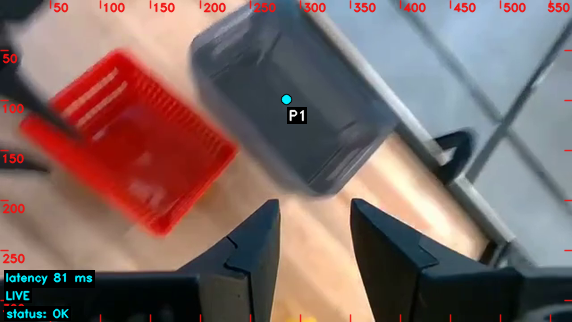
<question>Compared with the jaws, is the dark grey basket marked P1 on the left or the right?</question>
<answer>left</answer>
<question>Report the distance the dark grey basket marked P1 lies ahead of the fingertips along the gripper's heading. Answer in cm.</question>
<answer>approx. 30.7 cm</answer>
